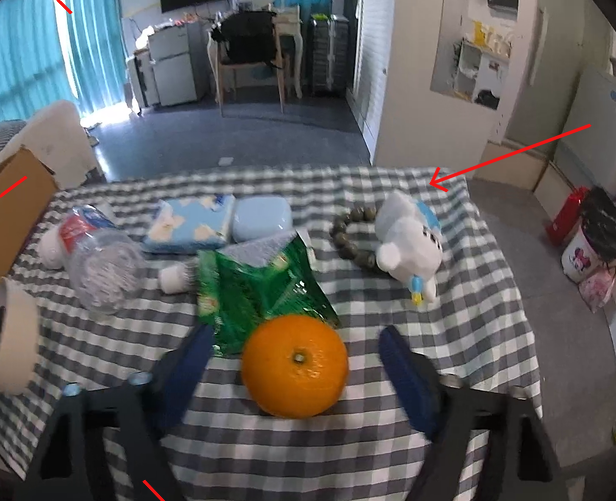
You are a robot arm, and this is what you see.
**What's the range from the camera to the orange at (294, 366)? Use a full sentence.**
From the viewpoint of this photo, the orange at (294, 366) is 0.108m away.

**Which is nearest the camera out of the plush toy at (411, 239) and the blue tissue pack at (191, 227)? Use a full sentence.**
Of the blue tissue pack at (191, 227) and the plush toy at (411, 239), the one nearer the lens is the plush toy.

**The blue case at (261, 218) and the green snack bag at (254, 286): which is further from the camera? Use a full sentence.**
Depth comparison of the blue case at (261, 218) and the green snack bag at (254, 286): the farther is the blue case.

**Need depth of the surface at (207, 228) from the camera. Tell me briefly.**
The depth at the surface at (207, 228) is 0.193m.

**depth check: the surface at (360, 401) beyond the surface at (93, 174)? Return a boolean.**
False

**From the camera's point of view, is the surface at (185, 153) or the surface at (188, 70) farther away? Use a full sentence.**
Between the surface at (188, 70) and the surface at (185, 153), the one lying at greater depth is the surface at (188, 70).

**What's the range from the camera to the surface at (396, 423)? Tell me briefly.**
The surface at (396, 423) is at a depth of 0.120m.

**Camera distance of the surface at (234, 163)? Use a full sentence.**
Seen from the camera, the surface at (234, 163) lies at a depth of 1.222m.

